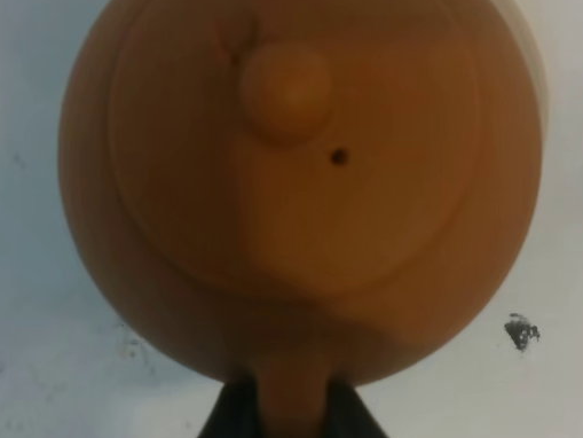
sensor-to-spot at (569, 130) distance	8 inches
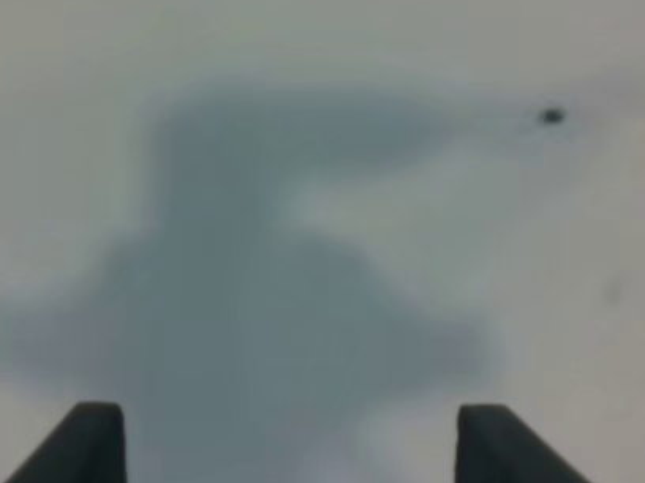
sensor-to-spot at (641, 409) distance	14 inches
